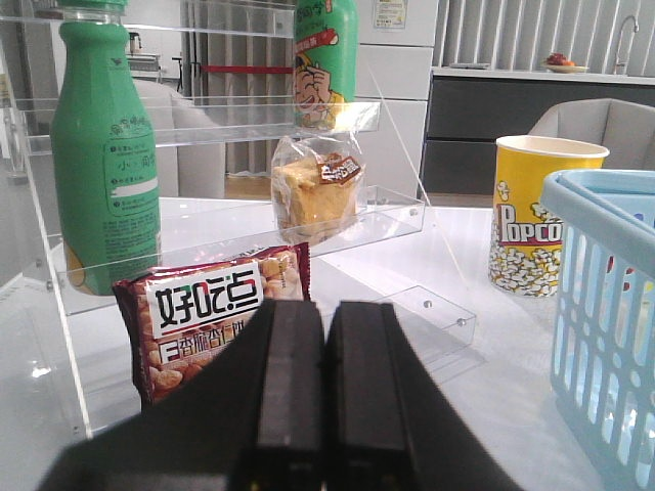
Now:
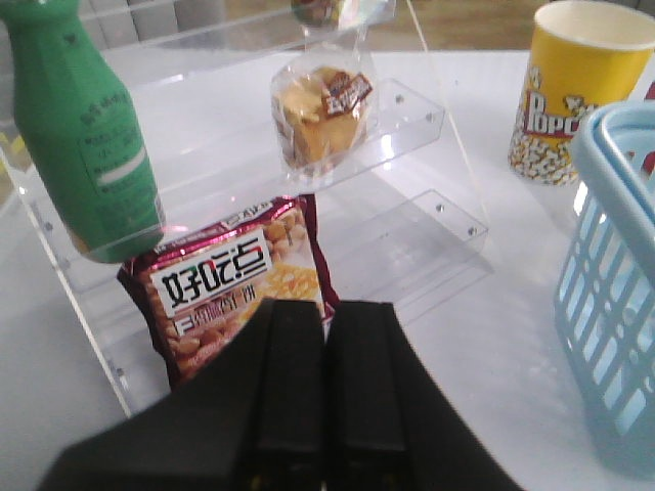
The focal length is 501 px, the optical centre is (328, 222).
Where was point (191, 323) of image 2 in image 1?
[177, 351]
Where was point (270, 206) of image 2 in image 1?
[267, 248]
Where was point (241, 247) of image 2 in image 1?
[236, 276]
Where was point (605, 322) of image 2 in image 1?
[605, 364]
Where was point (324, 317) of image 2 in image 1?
hidden
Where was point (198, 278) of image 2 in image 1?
[190, 300]
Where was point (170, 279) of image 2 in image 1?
[163, 295]
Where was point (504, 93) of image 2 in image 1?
[476, 233]
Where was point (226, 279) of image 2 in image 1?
[218, 308]
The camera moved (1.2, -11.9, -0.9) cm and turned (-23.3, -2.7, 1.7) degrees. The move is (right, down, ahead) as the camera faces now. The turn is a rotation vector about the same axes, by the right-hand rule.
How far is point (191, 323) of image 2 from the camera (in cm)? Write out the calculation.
In image 1: (177, 351)
Lens distortion: small
Corrected for the turn = (177, 351) rotated by (23.3, 2.7, -1.7) degrees = (206, 148)
Shift in y = 148 - 323 = -175 px
Pixels from centre = 148 - 222 = -74 px
Depth = (focal length × move down - pixels from centre × move ahead) / shift = (501 × (-11.9) - (-74) × (-0.9)) / (-175) = (-5961.9 - 66.6) / (-175) = -6028.5 / (-175) = 34.4 cm
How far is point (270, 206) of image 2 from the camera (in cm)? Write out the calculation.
In image 1: (267, 248)
Lens distortion: small
Corrected for the turn = (267, 248) rotated by (23.3, 2.7, -1.7) degrees = (286, 38)
Shift in y = 38 - 206 = -168 px
Pixels from centre = 38 - 222 = -184 px
Depth = (focal length × move down - pixels from centre × move ahead) / shift = (501 × (-11.9) - (-184) × (-0.9)) / (-168) = (-5961.9 - 165.6) / (-168) = -6127.5 / (-168) = 36.5 cm
